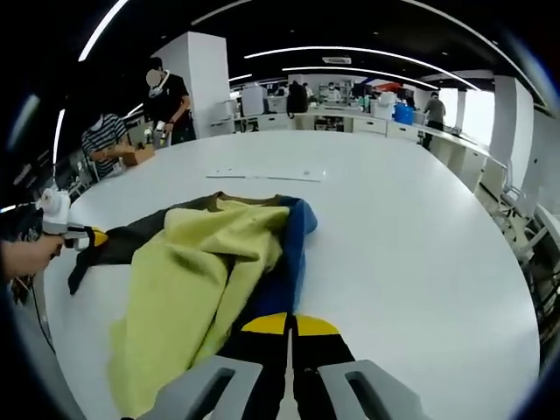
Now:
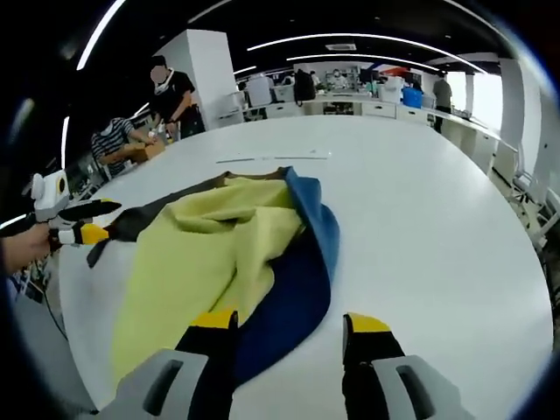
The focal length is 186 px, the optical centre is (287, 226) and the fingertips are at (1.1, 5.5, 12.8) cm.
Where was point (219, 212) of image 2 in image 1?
[212, 241]
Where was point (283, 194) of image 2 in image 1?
[280, 225]
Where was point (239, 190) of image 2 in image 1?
[234, 217]
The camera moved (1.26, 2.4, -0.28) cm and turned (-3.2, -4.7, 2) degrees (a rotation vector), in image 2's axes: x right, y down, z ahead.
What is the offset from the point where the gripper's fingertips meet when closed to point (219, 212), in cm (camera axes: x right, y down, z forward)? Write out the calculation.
Same point in image 1: (212, 241)
Lens distortion: too large to triangulate
Depth by eye ≈ 22.6 cm
Right of the camera ≈ -8.7 cm
Down from the camera ≈ -1.8 cm
Offset = (right, down, depth) - fingertips = (-8.7, -1.8, 22.6) - (1.1, 5.5, 12.8) = (-9.8, -7.3, 9.8) cm
Would the fingertips close on that exact spot? no
